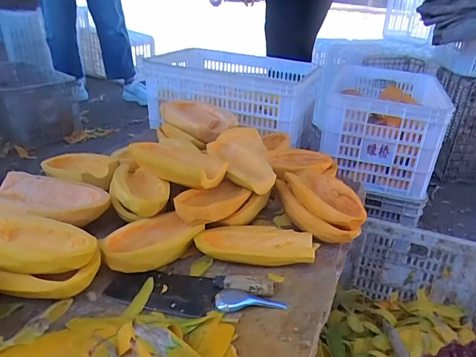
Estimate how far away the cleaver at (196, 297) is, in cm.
61.6
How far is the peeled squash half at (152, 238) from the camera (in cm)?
67.7
